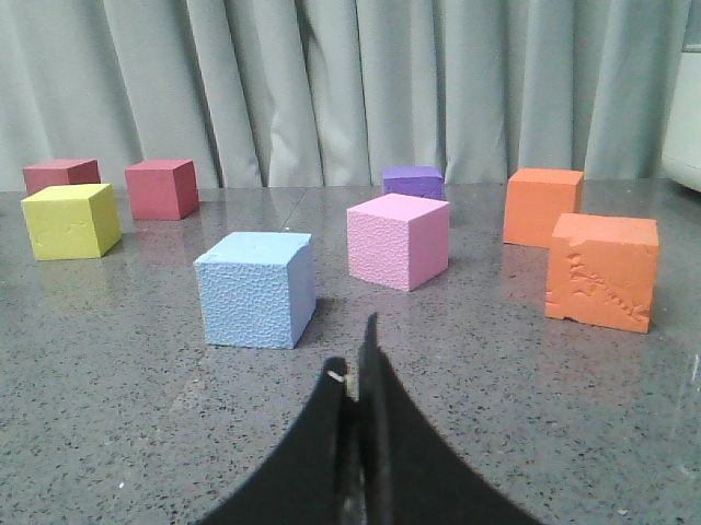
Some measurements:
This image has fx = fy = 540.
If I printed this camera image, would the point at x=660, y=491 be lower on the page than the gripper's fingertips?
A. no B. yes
B

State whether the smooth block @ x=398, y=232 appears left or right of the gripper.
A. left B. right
B

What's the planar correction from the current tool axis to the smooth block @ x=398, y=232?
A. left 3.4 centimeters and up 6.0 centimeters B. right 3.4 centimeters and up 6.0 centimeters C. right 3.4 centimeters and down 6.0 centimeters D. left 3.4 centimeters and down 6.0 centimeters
C

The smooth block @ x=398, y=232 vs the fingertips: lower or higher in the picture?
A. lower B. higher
B

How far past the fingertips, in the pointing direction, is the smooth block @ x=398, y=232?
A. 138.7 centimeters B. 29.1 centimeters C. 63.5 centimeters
B

